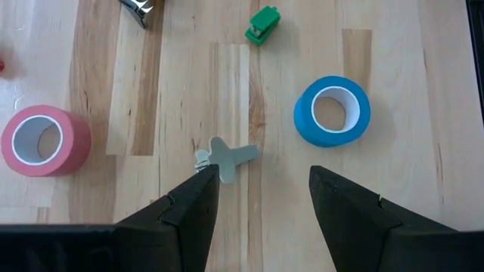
Query: Please report the left/right offset of the light blue tape roll @ [332, 111] from the gripper. Use cm. Use signs: + is right.
Result: 7.6
Query: My fingers vs the pink tape roll @ [44, 141]: how far apart, left to right? Use cm. Count right as positive.
Result: -19.9
Query: Measure how far the green stapler sits above or below the gripper's centerline in the wrist view. Use cm. Use signs: + is down.
Result: -7.9
Query: How far must the jaws travel forward to reach the level of the green stapler? Use cm.
Result: 15.4
